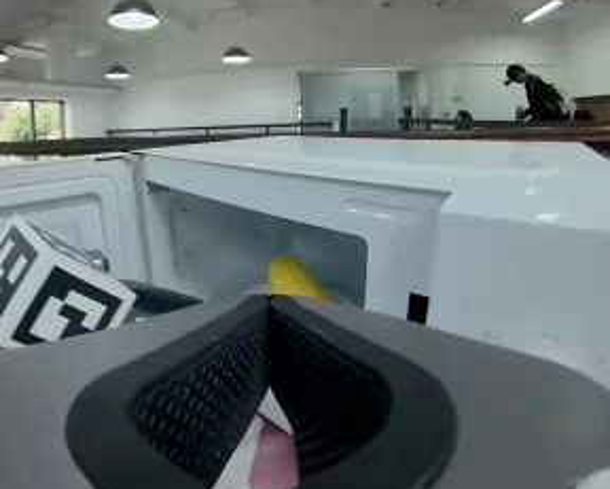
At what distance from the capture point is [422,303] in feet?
0.524

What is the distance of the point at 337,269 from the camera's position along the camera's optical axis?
1.653ft

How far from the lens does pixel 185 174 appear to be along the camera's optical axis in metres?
0.267

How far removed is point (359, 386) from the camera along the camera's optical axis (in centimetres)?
8.1

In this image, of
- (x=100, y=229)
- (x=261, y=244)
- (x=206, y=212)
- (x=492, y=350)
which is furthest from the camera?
(x=261, y=244)

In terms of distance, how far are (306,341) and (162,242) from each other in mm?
317

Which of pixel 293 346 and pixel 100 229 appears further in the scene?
pixel 100 229

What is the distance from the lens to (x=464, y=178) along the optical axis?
14.8cm

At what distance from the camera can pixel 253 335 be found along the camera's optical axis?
0.103 m

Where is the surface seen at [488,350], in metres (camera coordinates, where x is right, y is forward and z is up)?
(0.046, 0.080, -0.029)

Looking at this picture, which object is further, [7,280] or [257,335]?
[7,280]

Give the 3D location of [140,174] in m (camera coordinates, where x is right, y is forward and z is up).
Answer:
(-0.181, 0.321, 0.068)

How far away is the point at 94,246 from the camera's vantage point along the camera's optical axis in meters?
0.318

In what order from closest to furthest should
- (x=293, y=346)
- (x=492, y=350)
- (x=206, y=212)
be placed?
1. (x=492, y=350)
2. (x=293, y=346)
3. (x=206, y=212)

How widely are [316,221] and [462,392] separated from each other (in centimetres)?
13.3

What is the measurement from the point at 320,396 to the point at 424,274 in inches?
3.21

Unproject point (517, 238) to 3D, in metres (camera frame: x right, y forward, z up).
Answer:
(0.074, 0.106, -0.002)

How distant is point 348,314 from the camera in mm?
104

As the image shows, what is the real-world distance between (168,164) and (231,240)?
208 mm

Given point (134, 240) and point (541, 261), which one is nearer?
point (541, 261)

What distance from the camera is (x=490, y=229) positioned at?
0.111 m

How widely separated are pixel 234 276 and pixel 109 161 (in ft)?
0.822

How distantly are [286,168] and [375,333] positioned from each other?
0.126 meters
